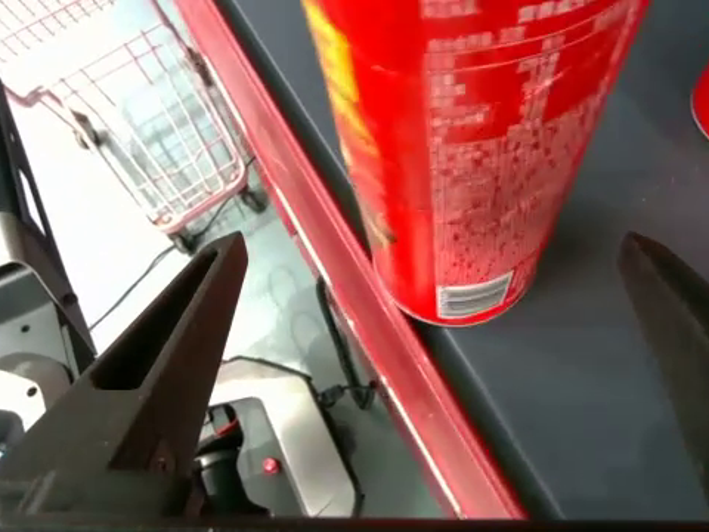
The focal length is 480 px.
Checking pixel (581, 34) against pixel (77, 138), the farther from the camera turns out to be pixel (77, 138).
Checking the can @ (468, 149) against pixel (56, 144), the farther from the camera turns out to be pixel (56, 144).
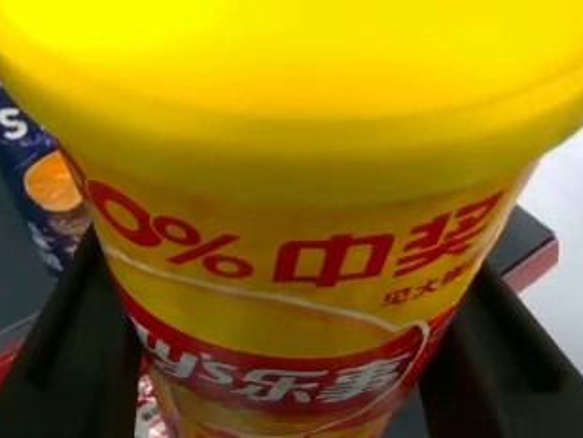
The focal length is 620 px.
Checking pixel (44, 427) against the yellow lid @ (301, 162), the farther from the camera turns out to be pixel (44, 427).
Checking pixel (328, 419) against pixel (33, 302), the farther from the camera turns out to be pixel (33, 302).
